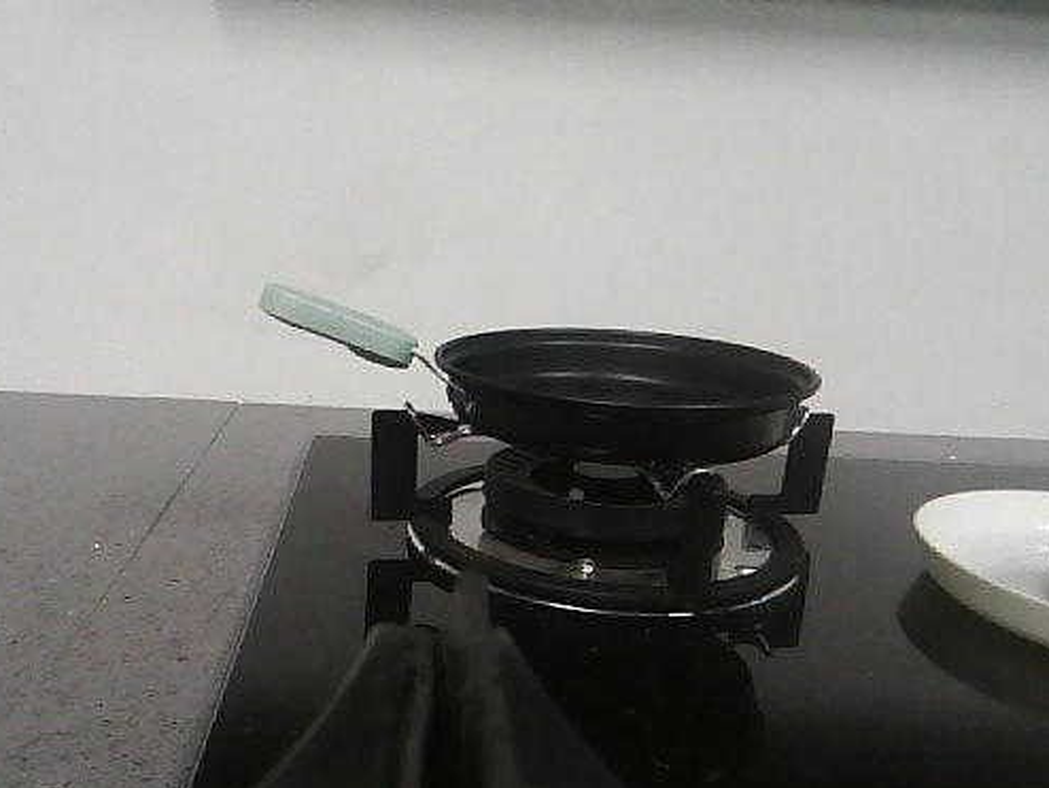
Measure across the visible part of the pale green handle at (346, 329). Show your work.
Real span ≈ 6.5 cm
Opposite edges: (261, 296), (414, 355)
Apparent span = sqrt((414 - 261)^2 + (355 - 296)^2) = 164 px
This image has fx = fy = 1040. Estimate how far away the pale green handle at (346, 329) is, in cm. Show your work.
Distance from the camera = focal length * real span / apparent span = 1040 * 6.5 / 164 = 41.2 cm
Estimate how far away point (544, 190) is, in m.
0.71
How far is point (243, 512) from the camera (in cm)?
51.7
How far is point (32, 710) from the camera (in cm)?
32.8
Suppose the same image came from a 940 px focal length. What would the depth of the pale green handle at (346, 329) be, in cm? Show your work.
Distance from the camera = focal length * real span / apparent span = 940 * 6.5 / 164 = 37.3 cm
